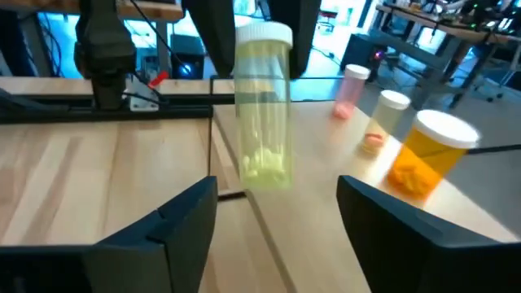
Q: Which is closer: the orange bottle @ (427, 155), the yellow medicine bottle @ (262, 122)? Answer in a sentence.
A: That would be the yellow medicine bottle.
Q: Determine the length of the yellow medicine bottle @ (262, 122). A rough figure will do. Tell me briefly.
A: 59 millimeters end to end.
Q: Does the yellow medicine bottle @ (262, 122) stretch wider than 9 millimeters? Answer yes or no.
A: Yes
